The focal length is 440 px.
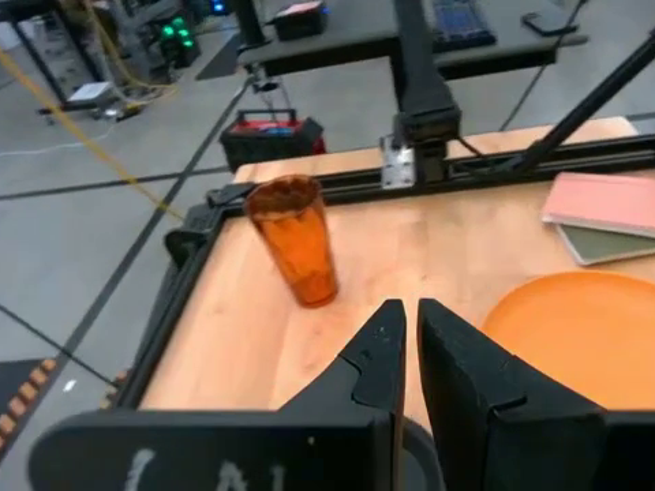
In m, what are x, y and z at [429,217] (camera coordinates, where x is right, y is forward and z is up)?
(0.164, 0.699, 0.045)

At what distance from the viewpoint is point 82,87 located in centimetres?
501.8

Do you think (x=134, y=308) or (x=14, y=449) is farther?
(x=134, y=308)

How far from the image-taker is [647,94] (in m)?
2.564

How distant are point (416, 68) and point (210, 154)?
2946mm

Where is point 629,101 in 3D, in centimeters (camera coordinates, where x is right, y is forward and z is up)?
(186.0, 253.9, 88.9)

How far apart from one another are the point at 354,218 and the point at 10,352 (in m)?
2.005

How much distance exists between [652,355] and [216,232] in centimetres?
65.5

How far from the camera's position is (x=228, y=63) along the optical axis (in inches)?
206.56

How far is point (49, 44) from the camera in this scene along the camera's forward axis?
488.7 centimetres

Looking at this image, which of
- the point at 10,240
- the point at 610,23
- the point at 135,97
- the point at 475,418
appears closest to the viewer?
the point at 475,418

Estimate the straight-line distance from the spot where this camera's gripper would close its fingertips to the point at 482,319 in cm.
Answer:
45.5

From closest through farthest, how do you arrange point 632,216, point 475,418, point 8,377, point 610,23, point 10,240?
point 475,418, point 632,216, point 8,377, point 10,240, point 610,23

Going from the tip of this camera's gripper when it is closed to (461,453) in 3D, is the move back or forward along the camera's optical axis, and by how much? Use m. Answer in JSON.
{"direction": "back", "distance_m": 0.038}

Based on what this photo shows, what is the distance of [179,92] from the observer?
4.807 meters

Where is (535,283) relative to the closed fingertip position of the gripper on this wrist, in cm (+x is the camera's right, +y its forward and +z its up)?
(22.7, 39.5, -2.4)

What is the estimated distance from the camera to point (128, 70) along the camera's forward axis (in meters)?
5.111

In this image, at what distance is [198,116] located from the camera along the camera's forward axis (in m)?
4.095

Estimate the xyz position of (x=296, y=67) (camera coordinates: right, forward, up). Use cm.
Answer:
(-7.3, 111.0, 44.1)

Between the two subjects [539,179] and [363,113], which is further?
[363,113]

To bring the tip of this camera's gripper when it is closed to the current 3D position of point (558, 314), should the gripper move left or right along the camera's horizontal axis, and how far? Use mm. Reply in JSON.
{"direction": "right", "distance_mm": 248}

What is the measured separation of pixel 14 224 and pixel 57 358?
1666mm

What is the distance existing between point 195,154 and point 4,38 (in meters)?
3.514

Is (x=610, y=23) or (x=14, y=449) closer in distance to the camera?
(x=14, y=449)

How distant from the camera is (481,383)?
62 mm

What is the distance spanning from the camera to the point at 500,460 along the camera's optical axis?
54 mm

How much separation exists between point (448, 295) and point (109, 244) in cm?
250.8
